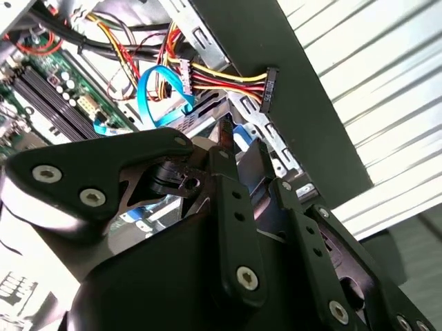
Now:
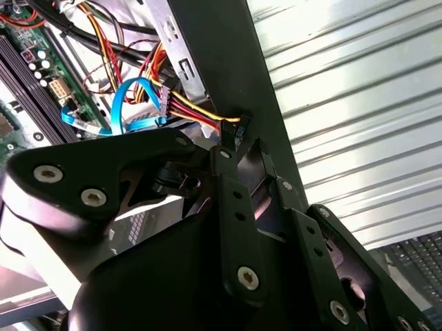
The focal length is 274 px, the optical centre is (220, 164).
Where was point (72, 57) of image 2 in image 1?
[92, 72]
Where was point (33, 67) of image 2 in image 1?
[60, 90]
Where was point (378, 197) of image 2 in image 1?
[434, 144]
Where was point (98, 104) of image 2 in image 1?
[125, 112]
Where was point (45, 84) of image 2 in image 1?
[74, 103]
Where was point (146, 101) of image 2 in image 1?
[169, 96]
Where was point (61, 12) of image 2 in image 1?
[72, 27]
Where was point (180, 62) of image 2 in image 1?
[193, 32]
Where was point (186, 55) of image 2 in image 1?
[197, 22]
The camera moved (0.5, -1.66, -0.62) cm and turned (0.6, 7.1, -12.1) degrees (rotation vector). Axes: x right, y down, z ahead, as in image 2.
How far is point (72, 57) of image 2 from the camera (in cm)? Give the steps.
Same point in image 1: (92, 72)
Lens distortion: small
Corrected for the turn = (92, 72) rotated by (-0.6, -7.1, 12.1) degrees = (73, 39)
Parallax in y = 39 - 57 = -18 px
Pixels from centre = 39 - 164 = -125 px
Depth = (focal length * move down - pixels from centre * move ahead) / parallax = (274 * (-1.66) - (-125) * (-0.62)) / (-18) = (-454.84 - 77.5) / (-18) = -532.34 / (-18) = 29.6 cm
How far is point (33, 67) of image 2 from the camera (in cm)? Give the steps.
Same point in image 1: (60, 90)
Lens distortion: small
Corrected for the turn = (60, 90) rotated by (-0.6, -7.1, 12.1) degrees = (33, 49)
Parallax in y = 49 - 67 = -18 px
Pixels from centre = 49 - 164 = -115 px
Depth = (focal length * move down - pixels from centre * move ahead) / parallax = (274 * (-1.66) - (-115) * (-0.62)) / (-18) = (-454.84 - 71.3) / (-18) = -526.14 / (-18) = 29.2 cm
